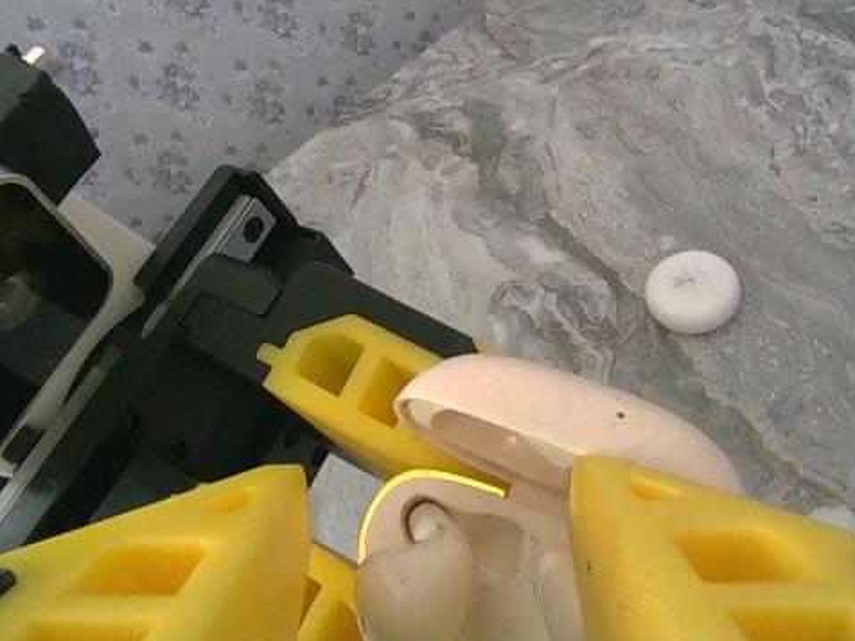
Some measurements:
### After turning this image a quarter turn clockwise, is the earbud at x=414, y=588 below or above the flat round cream disc at x=694, y=291?
Above.

### From the camera's viewpoint, would 'go left of the flat round cream disc at x=694, y=291' be a good hint for finding the earbud at x=414, y=588?
Yes.

### A helper must lay a rope straight from the camera to one object. Which requires the longest rope, the flat round cream disc at x=694, y=291 or the earbud at x=414, y=588?
The flat round cream disc.

### A scan reads the image's pixels row by row starting from the top. Which does it reach first, the flat round cream disc at x=694, y=291 or the earbud at x=414, y=588?
The flat round cream disc.

